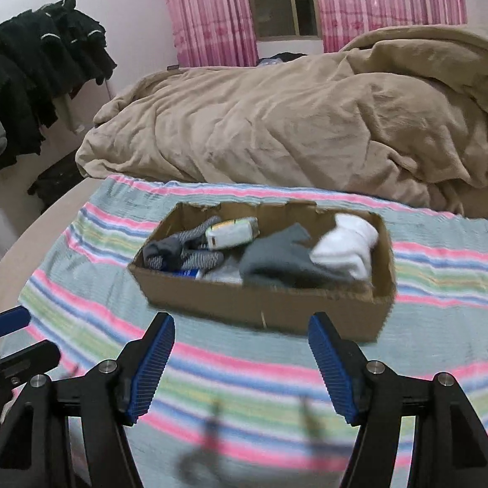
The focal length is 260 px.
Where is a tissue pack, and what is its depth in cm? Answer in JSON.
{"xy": [232, 232], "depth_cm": 25.3}
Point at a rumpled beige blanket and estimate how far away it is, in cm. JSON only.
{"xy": [328, 121], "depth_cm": 34.1}
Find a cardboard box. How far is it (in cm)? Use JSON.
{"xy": [266, 304], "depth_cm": 20.8}
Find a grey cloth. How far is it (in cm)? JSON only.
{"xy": [279, 259], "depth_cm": 19.2}
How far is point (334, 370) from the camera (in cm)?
8.0
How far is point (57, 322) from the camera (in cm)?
29.7
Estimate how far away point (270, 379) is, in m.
0.207
